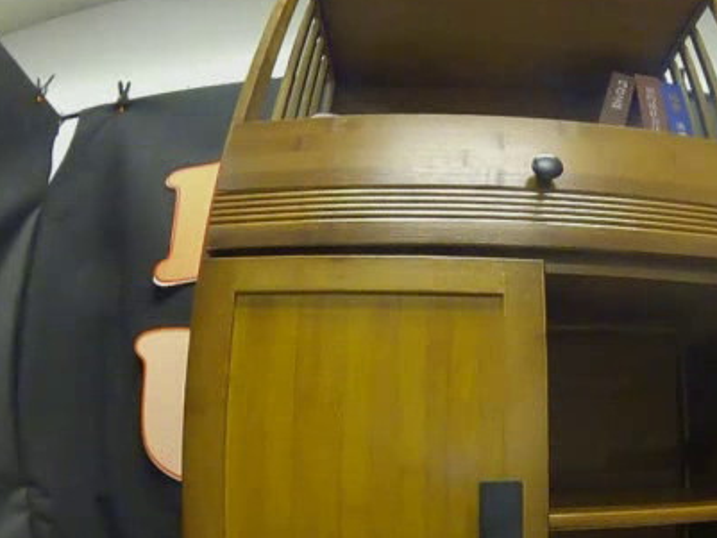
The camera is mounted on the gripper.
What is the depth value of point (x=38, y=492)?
About 929 mm.
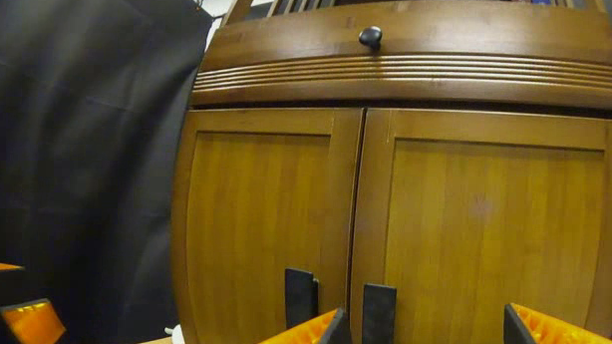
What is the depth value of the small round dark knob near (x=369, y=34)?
About 332 mm.
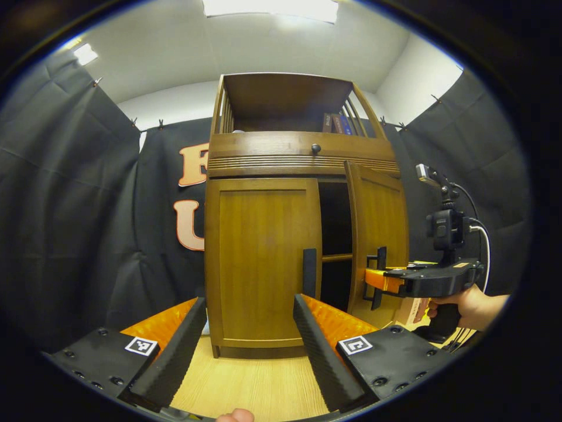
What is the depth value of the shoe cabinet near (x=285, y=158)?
About 477 mm.
